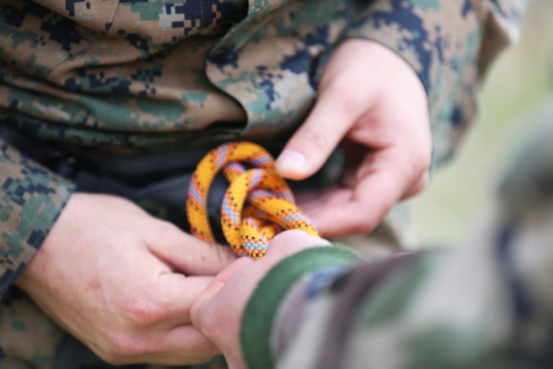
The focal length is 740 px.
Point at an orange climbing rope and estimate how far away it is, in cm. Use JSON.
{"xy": [240, 191], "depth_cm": 44.6}
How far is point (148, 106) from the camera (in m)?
0.465
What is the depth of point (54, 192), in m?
0.450
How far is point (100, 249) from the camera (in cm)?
44.0
